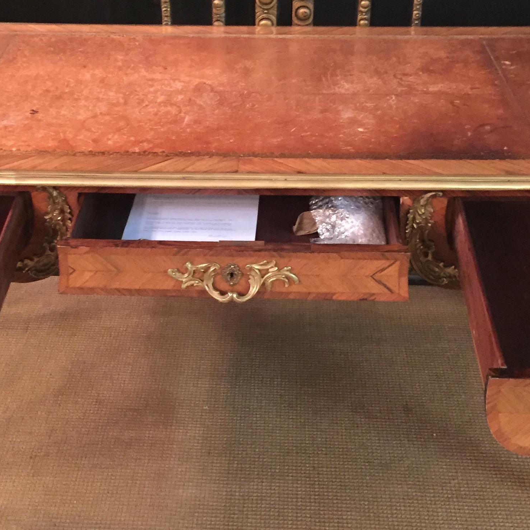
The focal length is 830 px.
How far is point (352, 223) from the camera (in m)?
1.335
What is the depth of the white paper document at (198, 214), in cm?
135.0
